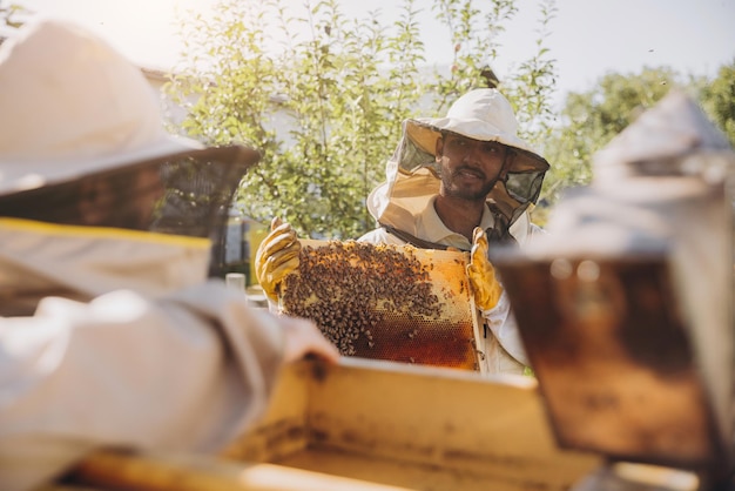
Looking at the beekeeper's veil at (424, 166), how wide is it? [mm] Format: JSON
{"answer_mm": 401}
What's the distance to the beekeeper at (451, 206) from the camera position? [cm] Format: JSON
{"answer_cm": 243.8}
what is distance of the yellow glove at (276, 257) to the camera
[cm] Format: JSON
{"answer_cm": 214.5}
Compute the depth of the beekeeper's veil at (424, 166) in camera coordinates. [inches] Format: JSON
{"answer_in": 98.7}
